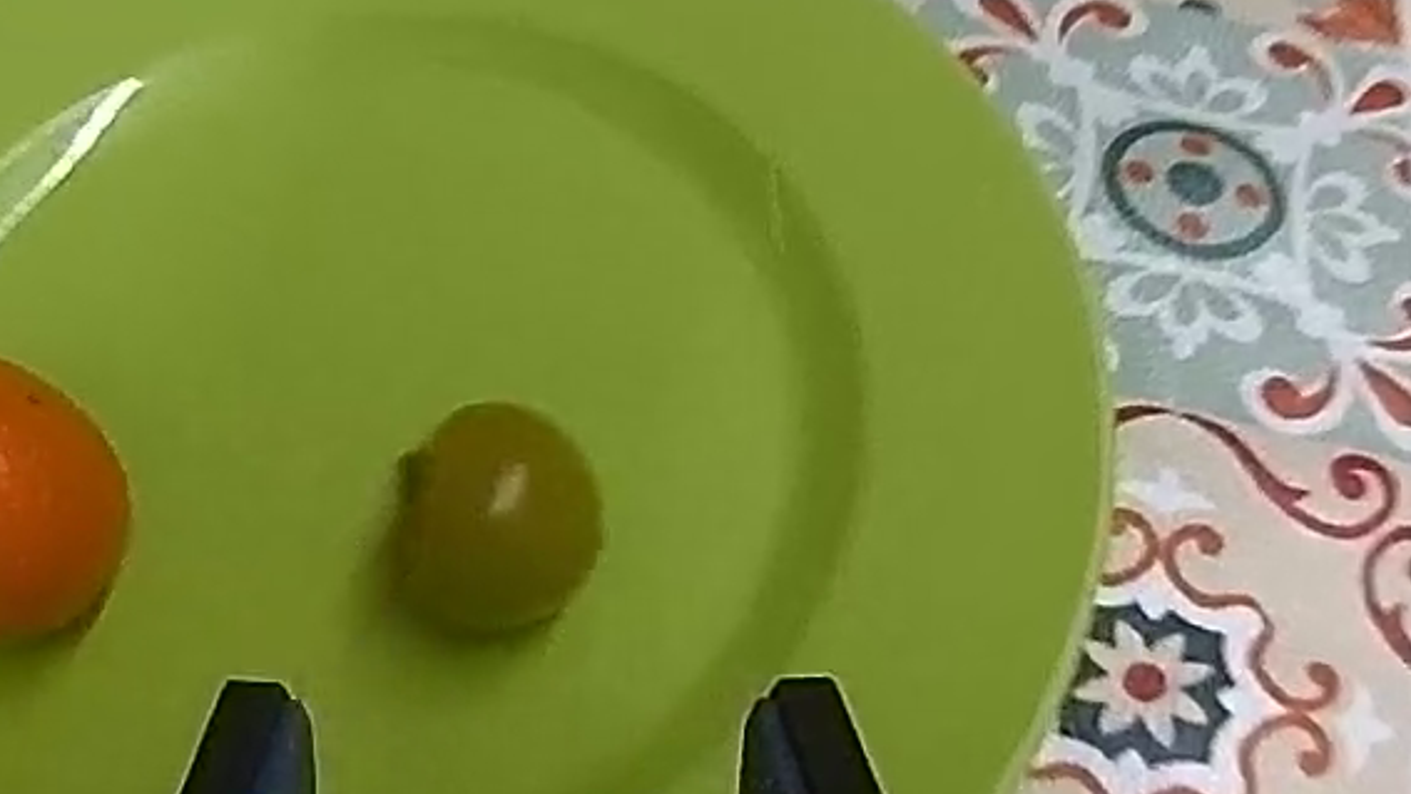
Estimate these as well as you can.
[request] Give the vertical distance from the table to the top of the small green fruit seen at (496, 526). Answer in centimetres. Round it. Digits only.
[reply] 3
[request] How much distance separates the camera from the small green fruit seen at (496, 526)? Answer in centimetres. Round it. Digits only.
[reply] 19
